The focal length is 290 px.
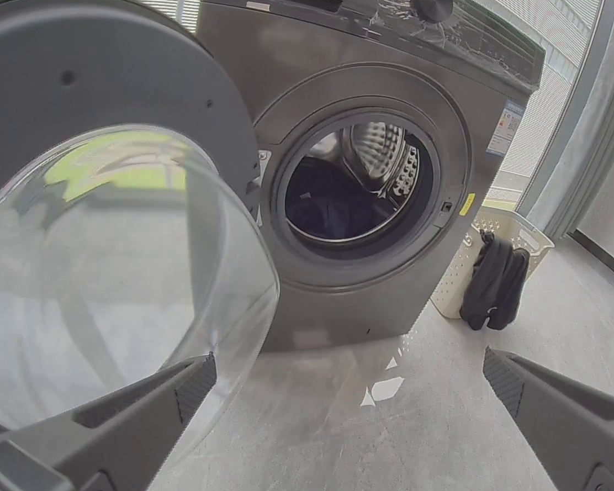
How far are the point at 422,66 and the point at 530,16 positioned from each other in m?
1.487

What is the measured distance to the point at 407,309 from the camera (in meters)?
0.735

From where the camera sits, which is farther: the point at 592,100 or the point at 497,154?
the point at 592,100

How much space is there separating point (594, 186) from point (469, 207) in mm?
2066

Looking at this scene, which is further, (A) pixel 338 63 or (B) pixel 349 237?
(B) pixel 349 237

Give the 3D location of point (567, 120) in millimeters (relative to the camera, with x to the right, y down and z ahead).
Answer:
(1787, -836, 1372)

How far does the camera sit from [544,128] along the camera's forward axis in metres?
1.462

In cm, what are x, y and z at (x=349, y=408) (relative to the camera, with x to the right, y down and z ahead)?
(9.2, 39.5, 64.2)

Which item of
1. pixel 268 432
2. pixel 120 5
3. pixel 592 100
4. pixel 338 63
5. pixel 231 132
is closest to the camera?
pixel 120 5

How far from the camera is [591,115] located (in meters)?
1.143

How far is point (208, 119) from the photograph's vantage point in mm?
237

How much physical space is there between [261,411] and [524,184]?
223.4 centimetres

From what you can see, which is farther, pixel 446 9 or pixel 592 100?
pixel 592 100

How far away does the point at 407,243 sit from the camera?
1.903ft

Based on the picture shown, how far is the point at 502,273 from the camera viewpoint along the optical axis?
734 millimetres

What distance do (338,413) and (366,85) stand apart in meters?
0.679

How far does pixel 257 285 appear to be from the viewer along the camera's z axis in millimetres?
311

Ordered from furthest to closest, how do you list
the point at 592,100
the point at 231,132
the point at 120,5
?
the point at 592,100 → the point at 231,132 → the point at 120,5

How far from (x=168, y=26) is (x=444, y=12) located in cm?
35.5

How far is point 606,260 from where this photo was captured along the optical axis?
60.74 inches

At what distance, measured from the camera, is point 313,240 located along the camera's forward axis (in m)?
0.604

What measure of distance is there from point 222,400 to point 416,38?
0.511 m

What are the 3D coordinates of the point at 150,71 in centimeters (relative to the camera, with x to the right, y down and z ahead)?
(-10.8, -11.2, 15.9)
